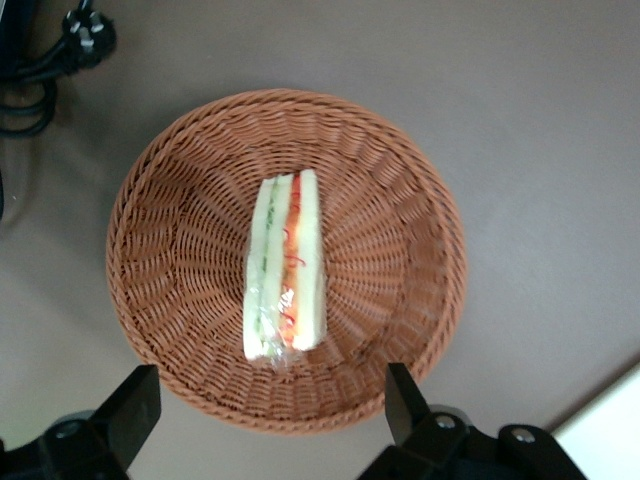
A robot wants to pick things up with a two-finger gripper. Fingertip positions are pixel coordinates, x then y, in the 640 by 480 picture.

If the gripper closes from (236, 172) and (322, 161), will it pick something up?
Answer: No

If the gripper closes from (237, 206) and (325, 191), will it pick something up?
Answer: No

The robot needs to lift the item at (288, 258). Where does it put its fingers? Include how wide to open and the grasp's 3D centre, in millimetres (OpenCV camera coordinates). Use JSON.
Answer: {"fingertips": [[228, 300], [336, 284]], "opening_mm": 78, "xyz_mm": [-29, 33, 272]}

